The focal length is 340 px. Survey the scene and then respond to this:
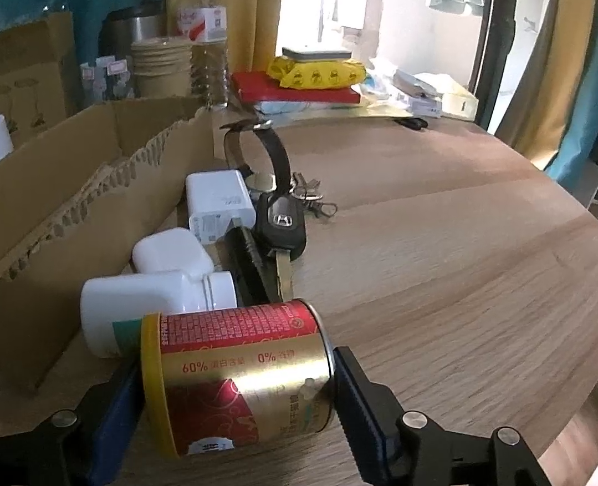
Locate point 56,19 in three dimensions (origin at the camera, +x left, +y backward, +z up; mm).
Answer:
(250, -246, 257)

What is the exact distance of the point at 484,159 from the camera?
17.34 inches

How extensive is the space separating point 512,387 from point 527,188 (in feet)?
1.085

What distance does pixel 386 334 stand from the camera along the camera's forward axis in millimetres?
197

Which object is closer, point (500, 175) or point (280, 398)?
point (280, 398)

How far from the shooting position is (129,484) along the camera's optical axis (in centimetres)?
10.9

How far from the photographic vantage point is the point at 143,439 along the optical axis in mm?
127

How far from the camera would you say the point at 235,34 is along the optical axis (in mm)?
452

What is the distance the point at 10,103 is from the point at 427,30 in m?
2.267

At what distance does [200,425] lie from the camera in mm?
90

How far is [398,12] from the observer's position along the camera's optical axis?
73.52 inches

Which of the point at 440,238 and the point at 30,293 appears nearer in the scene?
the point at 30,293

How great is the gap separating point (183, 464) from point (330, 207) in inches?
8.82

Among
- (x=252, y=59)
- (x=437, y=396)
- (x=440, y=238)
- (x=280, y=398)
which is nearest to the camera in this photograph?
(x=280, y=398)

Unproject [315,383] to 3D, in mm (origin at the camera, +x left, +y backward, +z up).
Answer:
(-6, -103, -44)

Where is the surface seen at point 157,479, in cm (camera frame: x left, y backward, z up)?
(5.8, -11.4, -10.4)

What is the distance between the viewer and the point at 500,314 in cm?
22.0

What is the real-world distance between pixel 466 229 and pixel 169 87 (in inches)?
13.74

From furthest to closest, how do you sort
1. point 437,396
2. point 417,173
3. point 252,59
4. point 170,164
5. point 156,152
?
point 252,59 → point 417,173 → point 170,164 → point 156,152 → point 437,396

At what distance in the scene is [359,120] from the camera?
475mm

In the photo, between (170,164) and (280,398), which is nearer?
(280,398)

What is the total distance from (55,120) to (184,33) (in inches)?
8.02

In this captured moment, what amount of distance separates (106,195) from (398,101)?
1.652 ft
